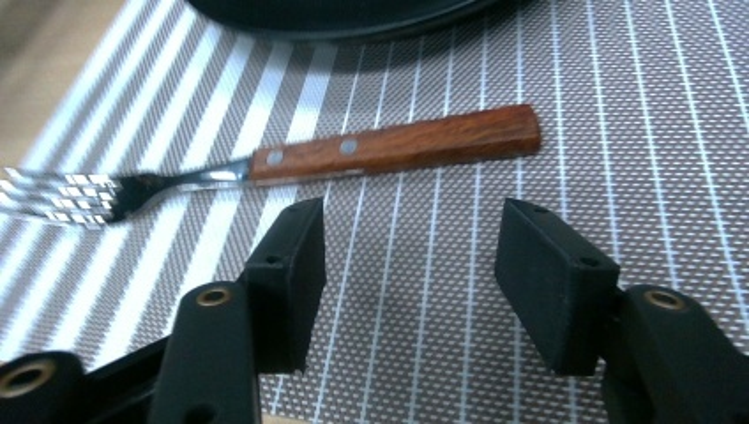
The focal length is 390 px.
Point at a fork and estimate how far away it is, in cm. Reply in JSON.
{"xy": [92, 200], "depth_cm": 16.3}
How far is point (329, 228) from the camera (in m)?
0.130
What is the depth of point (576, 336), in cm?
6.9
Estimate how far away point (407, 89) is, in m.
0.150
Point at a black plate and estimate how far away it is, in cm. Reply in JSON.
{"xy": [281, 20], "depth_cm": 16.6}
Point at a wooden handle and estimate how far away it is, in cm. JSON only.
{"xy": [497, 133], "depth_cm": 12.1}
